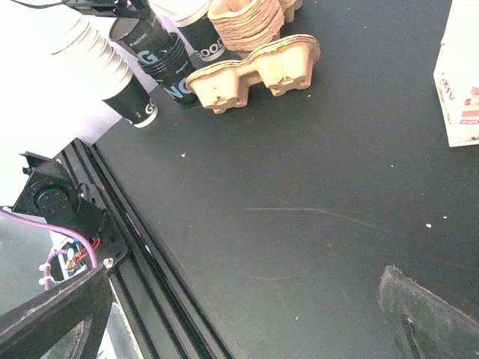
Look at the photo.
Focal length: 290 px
Prompt: What's the move from fingertips to the brown moulded-pulp cup carrier located at (281, 63), per gripper axis?
Response: 56 mm right / 39 mm up / 382 mm forward

